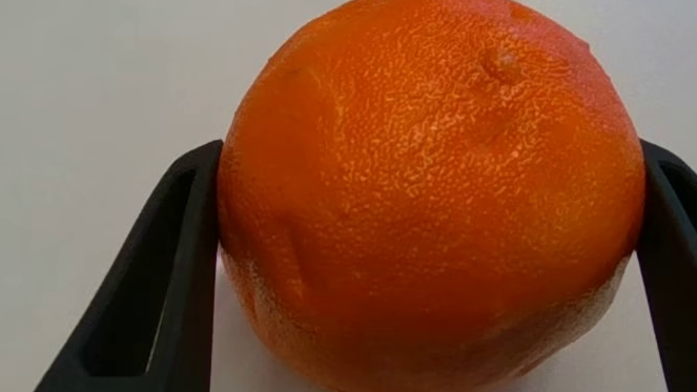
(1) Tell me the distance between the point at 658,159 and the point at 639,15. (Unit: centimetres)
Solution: 13 centimetres
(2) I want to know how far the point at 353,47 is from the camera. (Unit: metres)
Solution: 0.10 metres
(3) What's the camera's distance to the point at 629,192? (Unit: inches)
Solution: 4 inches
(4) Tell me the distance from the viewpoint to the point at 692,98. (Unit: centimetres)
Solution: 20 centimetres
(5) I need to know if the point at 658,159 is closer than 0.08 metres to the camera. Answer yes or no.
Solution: no
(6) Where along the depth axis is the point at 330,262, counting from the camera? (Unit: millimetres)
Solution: 90 millimetres
